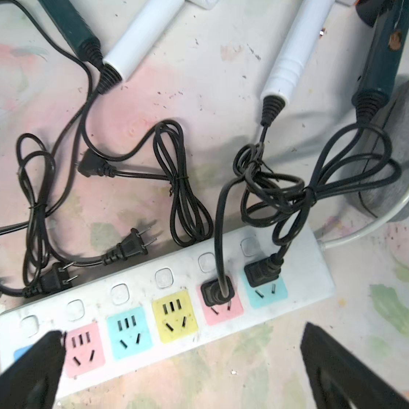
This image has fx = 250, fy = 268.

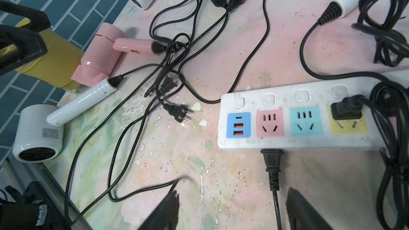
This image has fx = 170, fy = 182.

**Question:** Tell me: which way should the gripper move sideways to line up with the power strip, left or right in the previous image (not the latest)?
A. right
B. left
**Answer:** A

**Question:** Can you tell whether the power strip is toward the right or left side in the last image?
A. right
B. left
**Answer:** A

